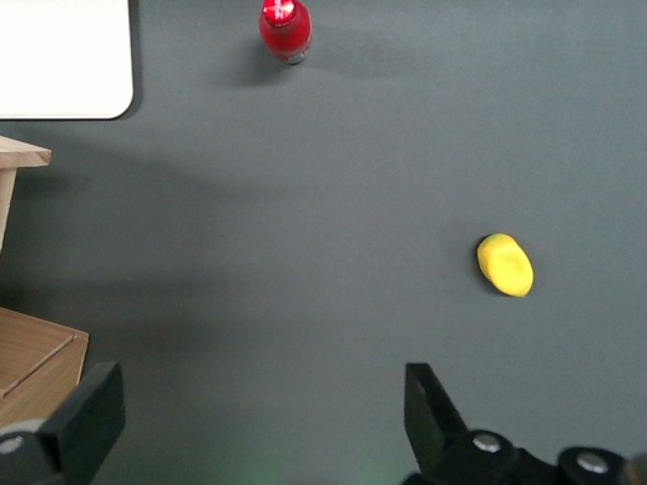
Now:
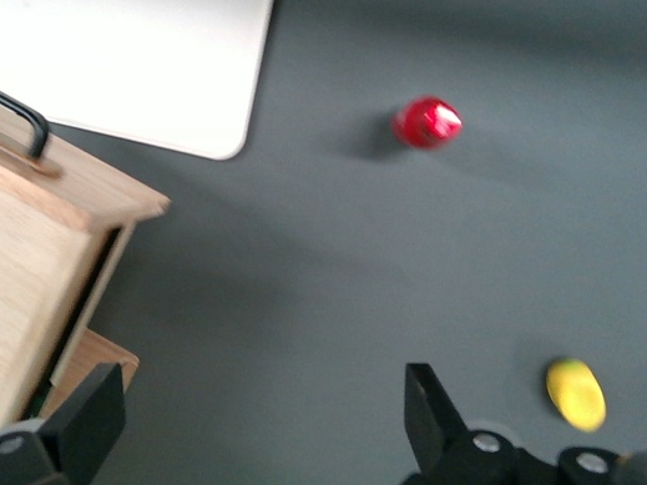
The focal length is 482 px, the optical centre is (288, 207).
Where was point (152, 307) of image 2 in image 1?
[88, 279]
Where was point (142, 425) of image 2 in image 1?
hidden
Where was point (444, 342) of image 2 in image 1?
[372, 246]
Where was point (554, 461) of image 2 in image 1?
on the gripper
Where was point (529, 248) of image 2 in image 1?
[429, 136]
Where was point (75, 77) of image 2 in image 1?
out of view
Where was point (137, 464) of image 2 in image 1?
hidden
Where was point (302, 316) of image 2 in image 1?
[232, 252]
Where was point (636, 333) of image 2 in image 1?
[548, 194]
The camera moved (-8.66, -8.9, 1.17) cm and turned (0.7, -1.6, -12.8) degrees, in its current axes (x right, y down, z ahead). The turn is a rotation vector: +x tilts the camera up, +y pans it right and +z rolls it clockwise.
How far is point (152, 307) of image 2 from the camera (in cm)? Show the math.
In image 1: (88, 279)
Lens distortion: small
Without the rotation = (88, 279) rotated by (-0.7, 1.6, 12.8) degrees = (92, 240)
Parallax in y = 240 - 307 = -67 px
Pixels from centre = 240 - 207 = 33 px
Depth = (focal length * move down - pixels from centre * move ahead) / parallax = (482 * (-8.9) - 33 * 1.17) / (-67) = (-4289.8 - 38.61) / (-67) = -4328.41 / (-67) = 64.6 cm
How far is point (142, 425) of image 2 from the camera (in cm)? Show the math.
In image 1: hidden, so can't triangulate
Estimated depth ≈ 67.3 cm
